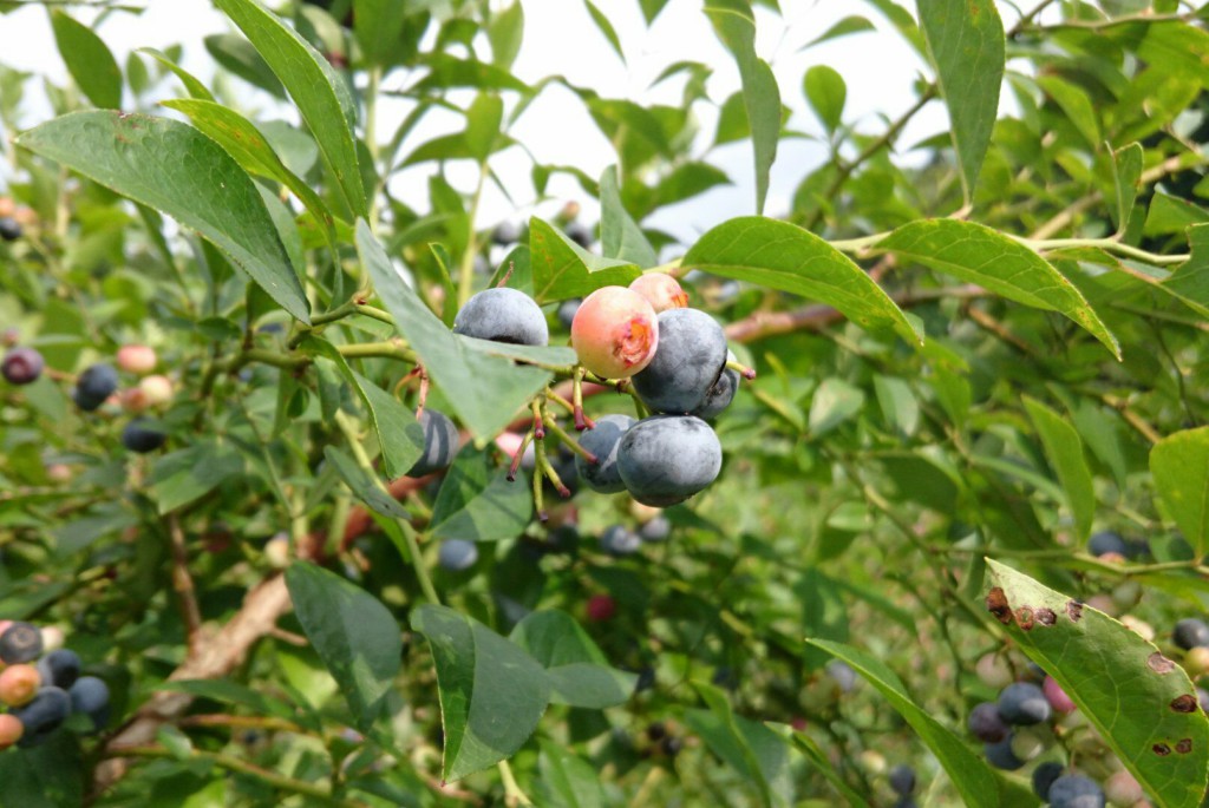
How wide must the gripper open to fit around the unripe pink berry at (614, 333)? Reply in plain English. About 0.012 m, judging by the image.
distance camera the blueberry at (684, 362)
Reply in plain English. Around 0.167 m.
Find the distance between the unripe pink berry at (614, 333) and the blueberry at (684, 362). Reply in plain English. My estimate is 0.012 m.
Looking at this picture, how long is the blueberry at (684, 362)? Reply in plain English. I make the blueberry at (684, 362) about 0.015 m.
